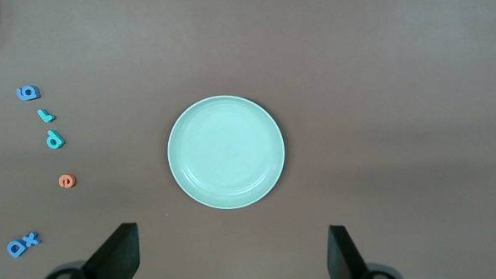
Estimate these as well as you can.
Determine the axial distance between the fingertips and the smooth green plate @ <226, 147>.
approx. 398 millimeters
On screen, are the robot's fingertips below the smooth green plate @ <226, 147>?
yes
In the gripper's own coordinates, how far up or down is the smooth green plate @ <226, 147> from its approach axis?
43 millimeters down
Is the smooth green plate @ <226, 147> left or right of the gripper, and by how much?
39 millimeters left
